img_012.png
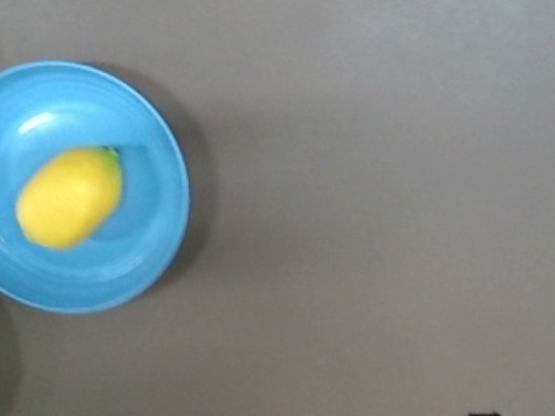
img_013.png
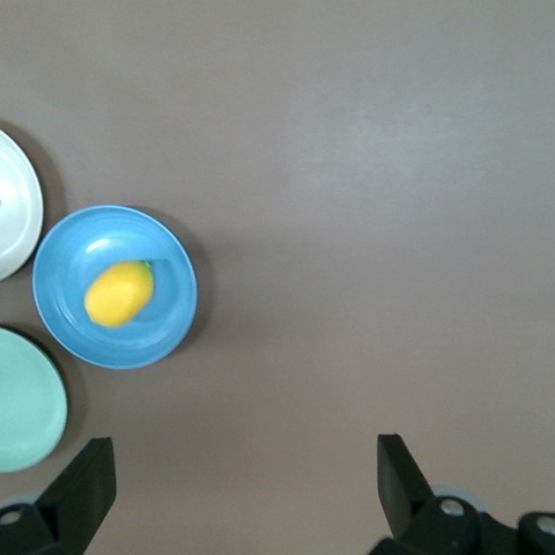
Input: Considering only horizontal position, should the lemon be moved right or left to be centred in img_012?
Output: Right.
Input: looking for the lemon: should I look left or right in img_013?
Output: Left.
